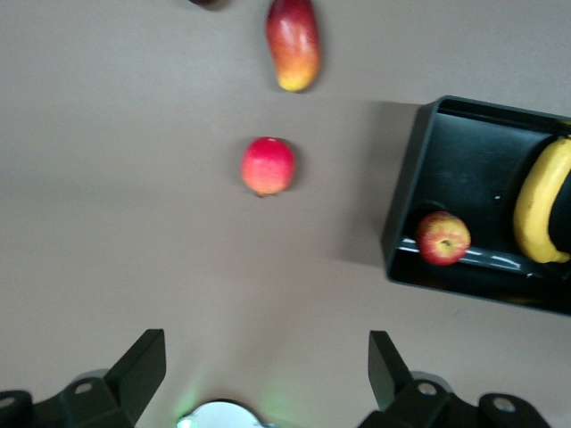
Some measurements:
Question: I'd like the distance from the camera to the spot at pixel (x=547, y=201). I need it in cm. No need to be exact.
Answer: Approximately 48cm.

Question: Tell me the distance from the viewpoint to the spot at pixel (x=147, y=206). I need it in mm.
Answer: 571mm or so.

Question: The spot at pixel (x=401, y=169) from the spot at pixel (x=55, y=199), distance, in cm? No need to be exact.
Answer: roughly 57cm

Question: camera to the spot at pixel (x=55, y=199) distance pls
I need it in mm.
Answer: 581mm or so.

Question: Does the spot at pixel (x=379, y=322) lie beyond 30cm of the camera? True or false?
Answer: True.

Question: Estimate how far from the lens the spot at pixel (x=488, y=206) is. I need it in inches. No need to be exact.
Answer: The depth is 21in.

